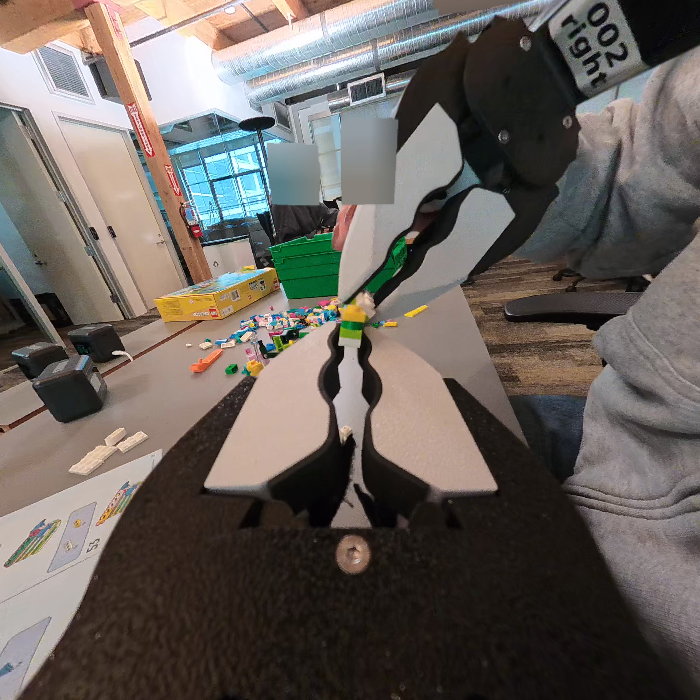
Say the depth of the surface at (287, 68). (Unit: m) around 4.37 metres
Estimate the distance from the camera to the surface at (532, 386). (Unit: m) around 1.40 metres
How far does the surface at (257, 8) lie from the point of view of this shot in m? around 3.72 metres
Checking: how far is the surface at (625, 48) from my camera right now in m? around 0.12 metres
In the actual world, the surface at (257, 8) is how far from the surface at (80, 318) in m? around 4.75 metres
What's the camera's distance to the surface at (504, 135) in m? around 0.14 metres
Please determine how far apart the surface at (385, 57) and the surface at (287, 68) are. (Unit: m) around 1.45 metres
